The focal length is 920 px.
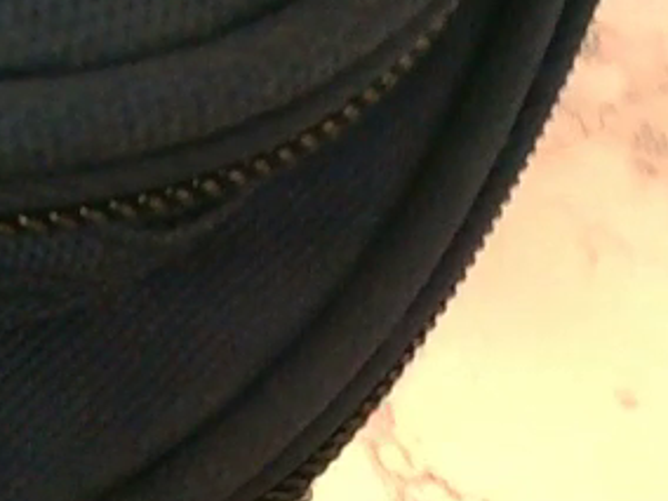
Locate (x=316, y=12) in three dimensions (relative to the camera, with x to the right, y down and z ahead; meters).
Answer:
(-0.001, -0.017, 0.070)

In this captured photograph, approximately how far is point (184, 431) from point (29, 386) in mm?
15

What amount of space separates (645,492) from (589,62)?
137 mm

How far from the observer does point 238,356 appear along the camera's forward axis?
8.0 cm

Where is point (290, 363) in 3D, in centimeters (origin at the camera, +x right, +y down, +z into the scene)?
(-0.4, 1.0, 8.3)

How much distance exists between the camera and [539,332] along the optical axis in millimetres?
242

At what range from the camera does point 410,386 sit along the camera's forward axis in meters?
0.224

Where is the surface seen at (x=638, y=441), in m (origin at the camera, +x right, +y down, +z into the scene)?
(0.091, 0.057, 0.275)

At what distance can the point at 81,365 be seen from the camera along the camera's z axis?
0.071 meters

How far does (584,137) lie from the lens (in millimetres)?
233

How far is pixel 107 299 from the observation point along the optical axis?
0.229ft

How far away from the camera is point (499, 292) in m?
0.232

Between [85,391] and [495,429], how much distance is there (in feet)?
0.608

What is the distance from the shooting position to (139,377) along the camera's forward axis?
74 millimetres

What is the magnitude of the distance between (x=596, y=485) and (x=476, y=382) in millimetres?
66

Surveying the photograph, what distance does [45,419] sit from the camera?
7.1 cm

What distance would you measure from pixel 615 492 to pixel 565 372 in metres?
0.053
